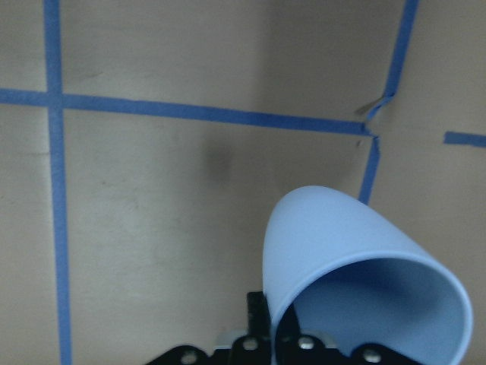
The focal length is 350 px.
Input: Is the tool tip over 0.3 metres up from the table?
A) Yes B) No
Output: B) No
